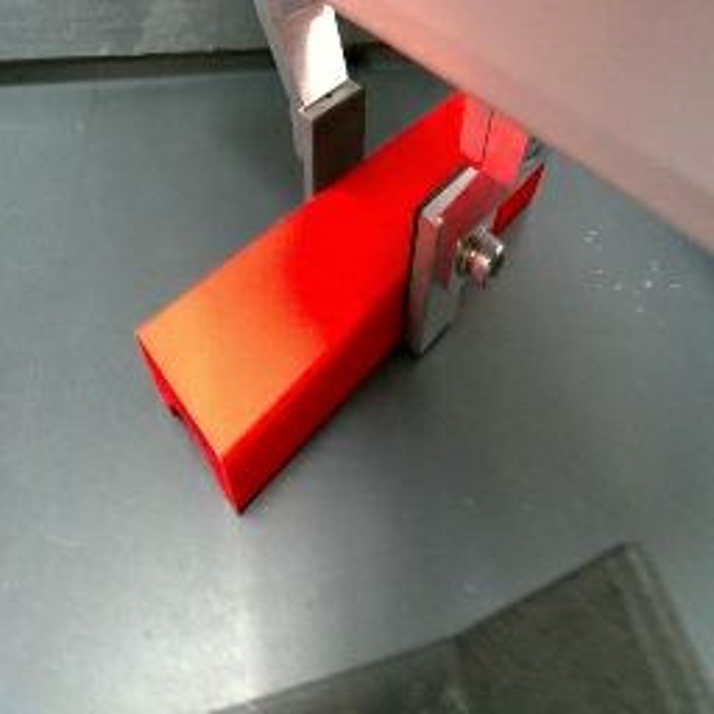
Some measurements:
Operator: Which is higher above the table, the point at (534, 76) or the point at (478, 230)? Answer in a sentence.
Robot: Of the point at (534, 76) and the point at (478, 230), the point at (534, 76) is higher.
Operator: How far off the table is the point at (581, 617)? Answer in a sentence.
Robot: The point at (581, 617) is 0.028 m above the table.
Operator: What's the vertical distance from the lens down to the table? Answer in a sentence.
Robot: The lens's height over the table is 0.110 m.
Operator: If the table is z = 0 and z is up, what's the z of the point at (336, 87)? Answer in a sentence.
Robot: Relative to the table, the height of the point at (336, 87) is 0.040 m.
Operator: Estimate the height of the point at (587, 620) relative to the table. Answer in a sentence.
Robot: Measured up from the table, the point at (587, 620) is at 0.029 m.
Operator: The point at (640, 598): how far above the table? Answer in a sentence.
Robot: Measured up from the table, the point at (640, 598) is at 0.036 m.
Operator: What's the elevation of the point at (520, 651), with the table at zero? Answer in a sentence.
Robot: Measured up from the table, the point at (520, 651) is at 0.018 m.
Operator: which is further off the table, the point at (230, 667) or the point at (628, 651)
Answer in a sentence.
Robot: The one that's higher is the point at (628, 651).
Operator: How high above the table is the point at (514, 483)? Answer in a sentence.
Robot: Measured up from the table, the point at (514, 483) is at 0.000 m.
